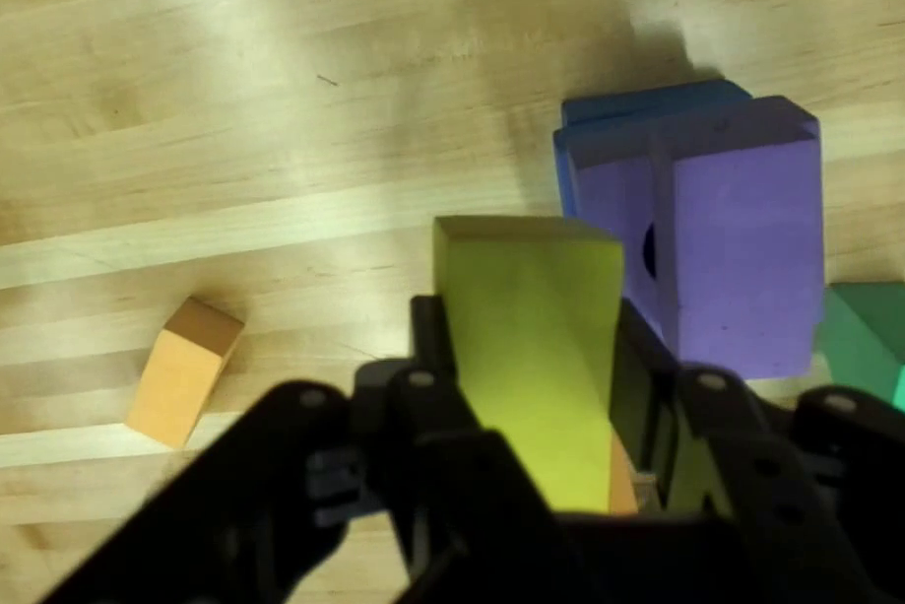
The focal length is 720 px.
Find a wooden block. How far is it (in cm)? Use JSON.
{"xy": [199, 334], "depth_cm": 39.6}
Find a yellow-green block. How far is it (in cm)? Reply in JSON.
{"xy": [527, 270], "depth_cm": 15.2}
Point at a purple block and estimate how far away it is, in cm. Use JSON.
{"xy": [697, 181], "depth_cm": 22.7}
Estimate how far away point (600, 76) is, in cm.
33.3
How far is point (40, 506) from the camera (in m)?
0.52
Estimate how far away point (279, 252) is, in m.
0.40
